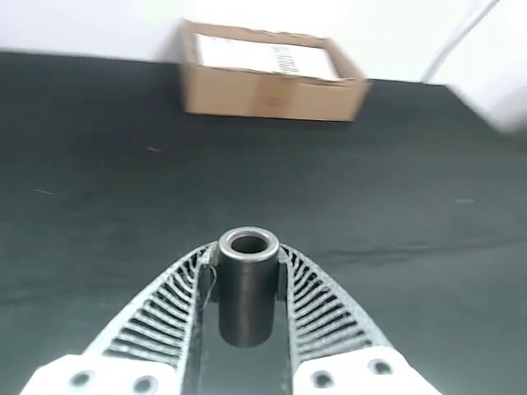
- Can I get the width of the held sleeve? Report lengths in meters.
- 0.020m.
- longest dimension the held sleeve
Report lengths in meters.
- 0.043m.
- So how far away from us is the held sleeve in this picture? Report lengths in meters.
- 0.119m.
